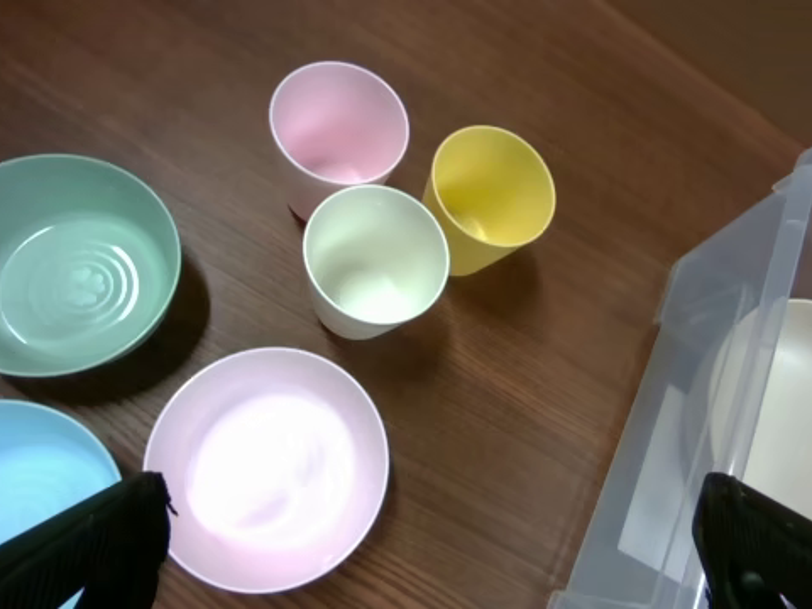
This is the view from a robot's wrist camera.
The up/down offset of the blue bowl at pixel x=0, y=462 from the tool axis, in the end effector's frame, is 12.3 cm down.
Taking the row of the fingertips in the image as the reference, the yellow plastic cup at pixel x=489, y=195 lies above it.
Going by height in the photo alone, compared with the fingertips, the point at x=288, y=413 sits higher.
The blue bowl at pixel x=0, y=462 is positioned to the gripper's left.
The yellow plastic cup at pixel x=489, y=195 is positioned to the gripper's right.
